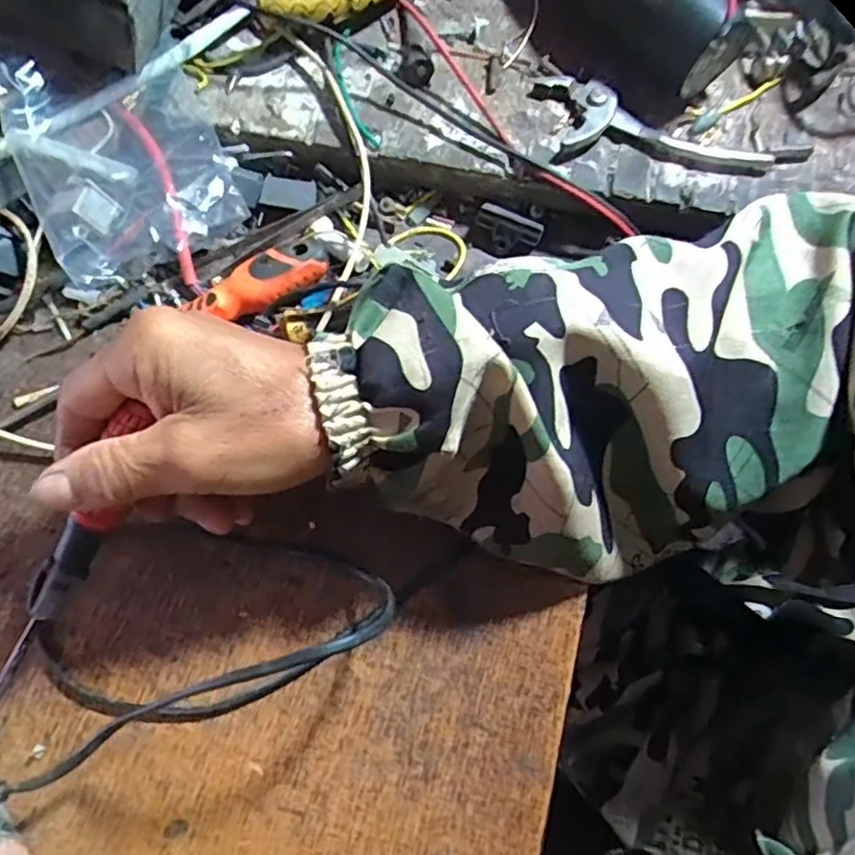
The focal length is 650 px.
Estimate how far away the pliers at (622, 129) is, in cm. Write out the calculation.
Edges: (528, 94), (812, 153)
Actual size across the line of sight ≈ 15.7 cm
Size in pixels = √((812 − 528)² + (153 − 94)²) = 290 px
Depth = focal length × actual size / size in pixels = 650 × 15.7 / 290 = 35.2 cm
